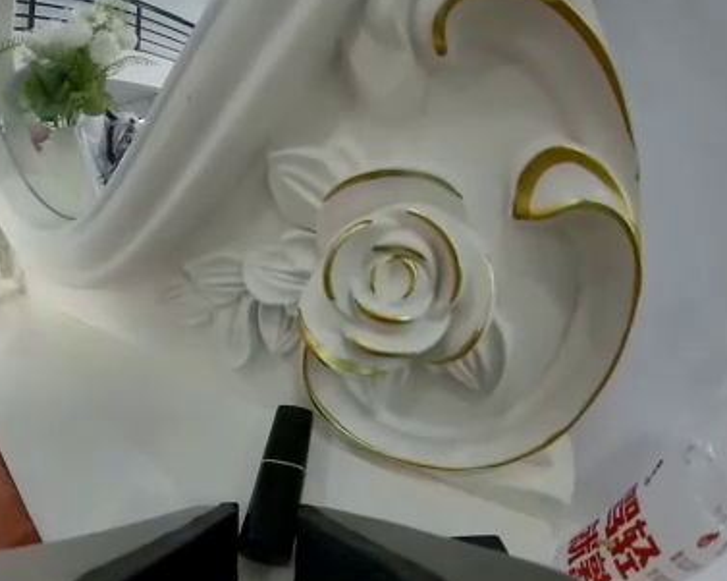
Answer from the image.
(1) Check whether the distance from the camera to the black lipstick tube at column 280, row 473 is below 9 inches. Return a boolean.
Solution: true
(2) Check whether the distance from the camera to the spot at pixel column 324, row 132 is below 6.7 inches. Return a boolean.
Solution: true
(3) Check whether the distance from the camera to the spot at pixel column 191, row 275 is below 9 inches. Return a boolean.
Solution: true
